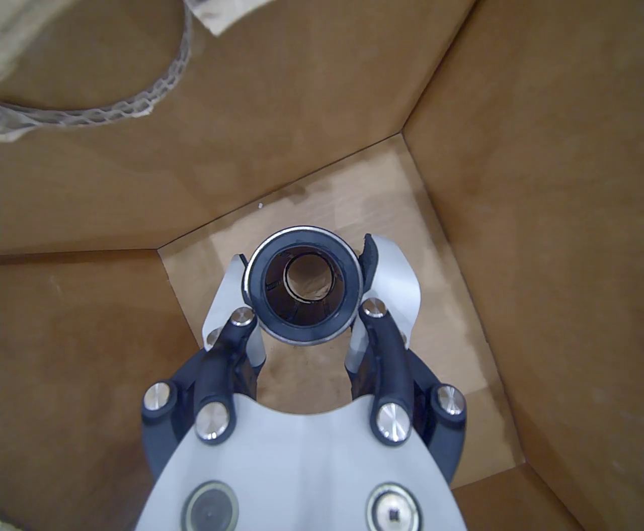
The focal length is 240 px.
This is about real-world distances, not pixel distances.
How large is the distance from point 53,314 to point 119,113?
0.112 metres

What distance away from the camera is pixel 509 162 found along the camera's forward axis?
0.298ft

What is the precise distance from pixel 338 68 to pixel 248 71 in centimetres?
3.3

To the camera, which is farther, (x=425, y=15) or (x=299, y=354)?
(x=299, y=354)

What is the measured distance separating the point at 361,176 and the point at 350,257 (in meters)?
0.105

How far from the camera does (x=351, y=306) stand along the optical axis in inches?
3.59

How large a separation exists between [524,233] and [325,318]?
0.094 m

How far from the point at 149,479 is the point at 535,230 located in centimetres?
22.3

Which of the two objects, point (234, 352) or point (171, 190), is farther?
point (171, 190)

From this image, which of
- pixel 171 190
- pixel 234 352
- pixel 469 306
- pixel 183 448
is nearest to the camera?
pixel 183 448

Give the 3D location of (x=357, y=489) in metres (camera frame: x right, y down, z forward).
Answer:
(0.010, 0.049, 0.047)

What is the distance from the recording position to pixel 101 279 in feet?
0.474

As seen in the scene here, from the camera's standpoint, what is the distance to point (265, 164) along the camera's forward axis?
13.2cm

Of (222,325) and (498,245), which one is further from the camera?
(498,245)

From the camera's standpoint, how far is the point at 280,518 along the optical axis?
0.142 ft

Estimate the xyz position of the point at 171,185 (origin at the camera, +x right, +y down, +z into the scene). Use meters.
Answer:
(-0.065, -0.033, 0.111)

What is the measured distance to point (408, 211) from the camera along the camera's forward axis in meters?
0.175

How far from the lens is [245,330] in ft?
0.280

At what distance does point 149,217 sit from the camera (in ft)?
0.440

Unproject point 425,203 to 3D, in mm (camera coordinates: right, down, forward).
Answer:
(84, -38, 174)

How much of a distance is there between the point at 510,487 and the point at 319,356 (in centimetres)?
18.3

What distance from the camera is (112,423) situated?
0.116 meters

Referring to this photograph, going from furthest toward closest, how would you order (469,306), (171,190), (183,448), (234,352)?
(469,306), (171,190), (234,352), (183,448)
